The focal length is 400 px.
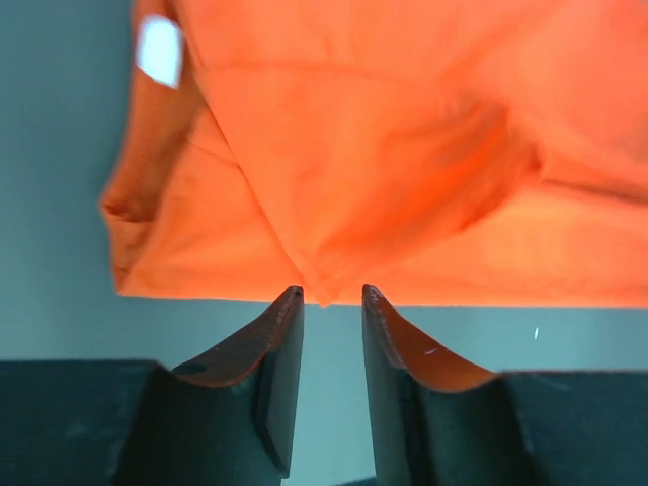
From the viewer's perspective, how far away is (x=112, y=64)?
0.608ft

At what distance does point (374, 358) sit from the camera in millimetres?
98

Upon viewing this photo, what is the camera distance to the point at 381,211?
0.796 ft

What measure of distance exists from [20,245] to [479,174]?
26.4cm

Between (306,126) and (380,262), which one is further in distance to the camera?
(380,262)

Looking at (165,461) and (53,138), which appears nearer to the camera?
(165,461)

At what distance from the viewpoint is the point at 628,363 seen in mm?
385

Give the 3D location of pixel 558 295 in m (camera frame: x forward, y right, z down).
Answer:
(0.318, 0.186, 0.042)

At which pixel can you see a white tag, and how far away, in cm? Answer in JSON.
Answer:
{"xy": [159, 49], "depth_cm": 18.1}

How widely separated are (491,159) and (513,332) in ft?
0.499

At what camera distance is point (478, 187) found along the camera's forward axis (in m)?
0.258

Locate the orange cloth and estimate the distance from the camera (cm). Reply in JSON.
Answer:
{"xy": [405, 152], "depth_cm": 23.6}

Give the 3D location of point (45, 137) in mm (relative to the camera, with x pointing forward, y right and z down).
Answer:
(187, -136, -51)

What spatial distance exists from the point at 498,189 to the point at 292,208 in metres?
0.139

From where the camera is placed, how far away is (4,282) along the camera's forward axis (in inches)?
7.94

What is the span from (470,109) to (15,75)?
236 millimetres

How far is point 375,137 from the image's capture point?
0.222 m

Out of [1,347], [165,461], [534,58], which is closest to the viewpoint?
[165,461]

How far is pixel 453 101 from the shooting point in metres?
0.235
